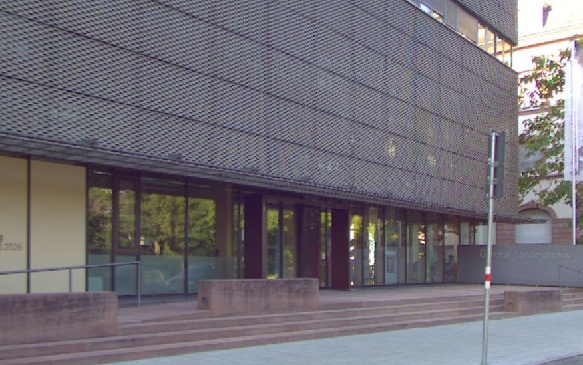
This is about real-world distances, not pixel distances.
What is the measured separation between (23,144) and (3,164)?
4.81 ft

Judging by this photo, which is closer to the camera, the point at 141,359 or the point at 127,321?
the point at 141,359

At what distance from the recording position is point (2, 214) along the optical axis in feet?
37.6

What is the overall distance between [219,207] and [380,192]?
4.59 m

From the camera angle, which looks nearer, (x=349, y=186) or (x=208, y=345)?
(x=208, y=345)

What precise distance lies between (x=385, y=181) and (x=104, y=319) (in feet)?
43.2

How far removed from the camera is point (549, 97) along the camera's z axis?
43499 mm

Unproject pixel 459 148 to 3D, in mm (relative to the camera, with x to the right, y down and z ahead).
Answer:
(6219, -1149, 25994)

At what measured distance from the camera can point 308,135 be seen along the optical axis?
18027 mm

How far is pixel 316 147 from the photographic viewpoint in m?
18.3

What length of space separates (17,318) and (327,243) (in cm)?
1295

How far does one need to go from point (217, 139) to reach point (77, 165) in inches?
134

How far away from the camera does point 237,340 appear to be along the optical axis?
10.5 m

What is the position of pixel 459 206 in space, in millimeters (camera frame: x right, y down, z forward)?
(5711, 857, 23526)

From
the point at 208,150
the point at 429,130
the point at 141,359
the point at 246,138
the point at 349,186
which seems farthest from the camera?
the point at 429,130

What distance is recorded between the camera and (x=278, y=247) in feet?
60.8

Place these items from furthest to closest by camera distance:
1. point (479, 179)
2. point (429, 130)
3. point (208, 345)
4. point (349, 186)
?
point (479, 179) > point (429, 130) > point (349, 186) > point (208, 345)

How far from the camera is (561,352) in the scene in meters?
10.6

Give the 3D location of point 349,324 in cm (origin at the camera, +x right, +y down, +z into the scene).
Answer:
(113, 269, 1301)

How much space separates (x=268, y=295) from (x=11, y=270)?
15.7 feet

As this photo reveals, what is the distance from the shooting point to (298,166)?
57.5 feet

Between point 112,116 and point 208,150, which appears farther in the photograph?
point 208,150

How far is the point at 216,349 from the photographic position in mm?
10047
